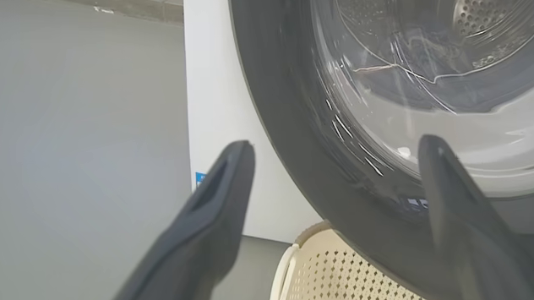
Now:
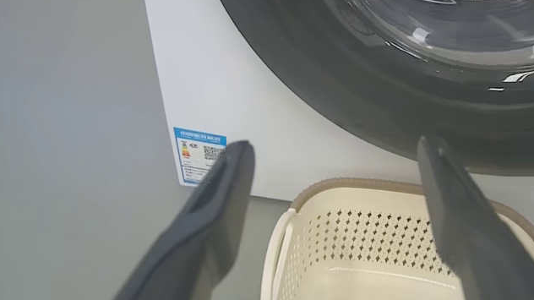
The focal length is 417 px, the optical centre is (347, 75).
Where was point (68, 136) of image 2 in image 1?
[94, 179]
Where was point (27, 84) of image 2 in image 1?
[58, 132]
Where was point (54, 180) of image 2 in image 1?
[81, 218]
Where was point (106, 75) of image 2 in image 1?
[129, 126]
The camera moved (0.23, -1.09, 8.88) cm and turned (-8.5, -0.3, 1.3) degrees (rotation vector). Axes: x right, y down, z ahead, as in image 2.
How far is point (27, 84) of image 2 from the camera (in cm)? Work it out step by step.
Same point in image 1: (58, 132)
Lens distortion: too large to triangulate
Depth ≈ 64.2 cm
